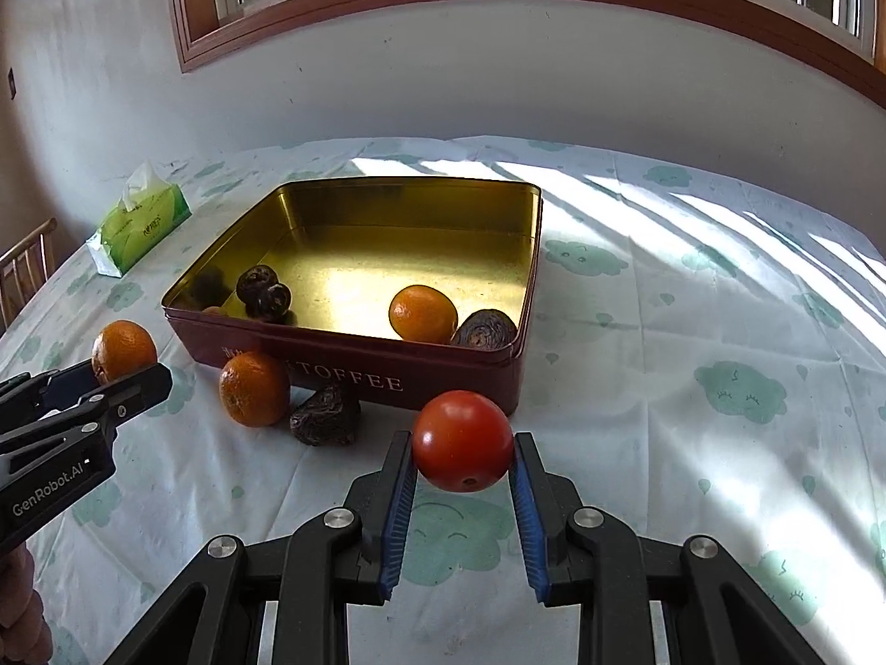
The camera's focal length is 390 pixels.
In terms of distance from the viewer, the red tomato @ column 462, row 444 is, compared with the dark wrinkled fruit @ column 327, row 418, closer.
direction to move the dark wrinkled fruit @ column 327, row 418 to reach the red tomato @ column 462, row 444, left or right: right
